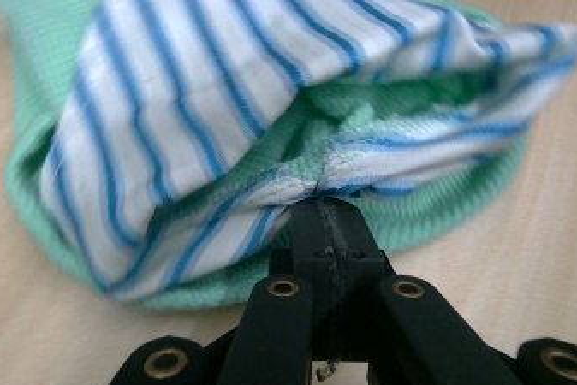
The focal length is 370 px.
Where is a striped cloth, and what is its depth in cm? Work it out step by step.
Position in the image: (199, 69)
Endpoints: (50, 150), (502, 150)
Size in pixels = 502 − 50 = 452 px
Physical size ≈ 12.9 cm
Distance = focal length × physical size ÷ size in pixels = 370 × 12.9 ÷ 452 = 10.6 cm
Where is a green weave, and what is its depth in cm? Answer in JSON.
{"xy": [45, 23], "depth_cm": 12.3}
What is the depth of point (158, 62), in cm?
9.9
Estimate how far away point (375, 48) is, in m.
0.10
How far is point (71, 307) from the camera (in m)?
0.11
